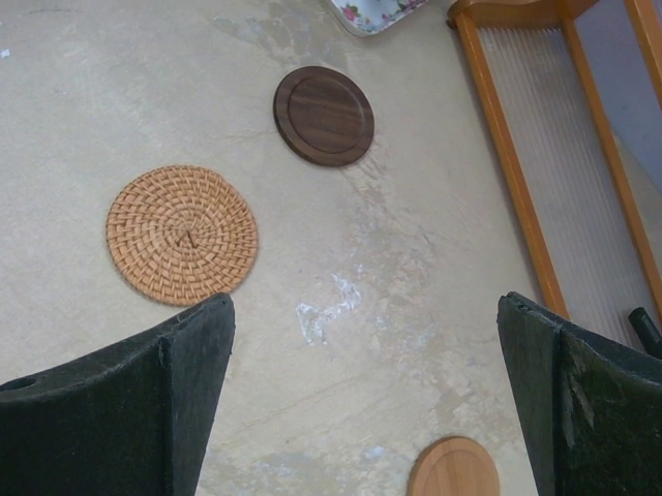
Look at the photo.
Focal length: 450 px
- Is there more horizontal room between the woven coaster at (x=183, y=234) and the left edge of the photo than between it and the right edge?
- no
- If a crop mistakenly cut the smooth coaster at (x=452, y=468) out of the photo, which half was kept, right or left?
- left
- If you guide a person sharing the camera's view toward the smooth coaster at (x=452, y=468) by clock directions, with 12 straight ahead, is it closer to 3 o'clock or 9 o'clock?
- 3 o'clock
